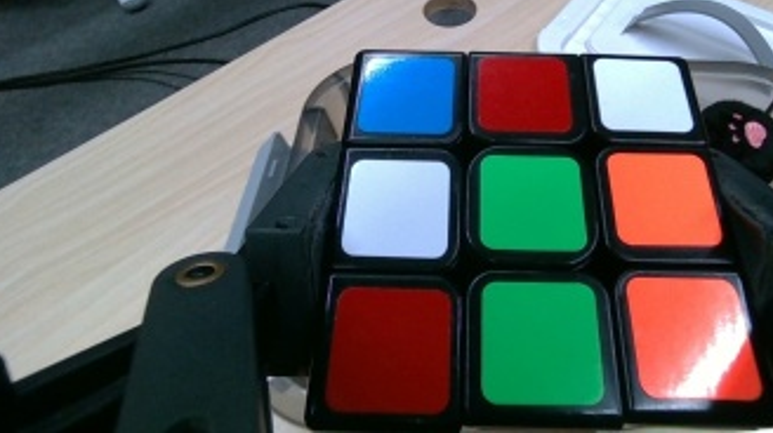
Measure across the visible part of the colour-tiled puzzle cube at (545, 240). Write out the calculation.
Real size ≈ 6.1 cm
Edge pixels: (333, 240), (734, 240)
Size in the image = 734 - 333 = 401 px
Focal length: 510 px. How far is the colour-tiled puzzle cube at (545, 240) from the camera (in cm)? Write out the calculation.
Distance from the camera = focal length × real size / size in the image = 510 × 6.1 / 401 = 7.8 cm
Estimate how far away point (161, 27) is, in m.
1.447
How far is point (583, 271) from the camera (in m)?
0.076
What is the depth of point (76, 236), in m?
0.341
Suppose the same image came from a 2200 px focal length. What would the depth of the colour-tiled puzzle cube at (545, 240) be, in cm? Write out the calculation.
Distance from the camera = focal length × real size / size in the image = 2200 × 6.1 / 401 = 33.5 cm
